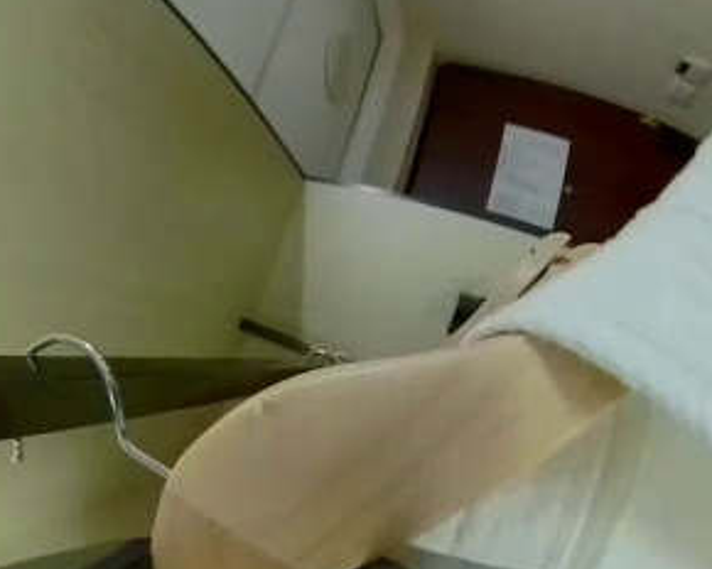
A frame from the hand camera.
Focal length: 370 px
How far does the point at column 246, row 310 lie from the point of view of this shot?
Roughly 58cm.
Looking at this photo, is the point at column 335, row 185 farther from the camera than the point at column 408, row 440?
Yes
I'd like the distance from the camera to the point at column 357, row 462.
Depth: 8cm.
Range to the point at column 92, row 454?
32cm from the camera.
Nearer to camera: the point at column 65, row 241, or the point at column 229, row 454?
the point at column 229, row 454
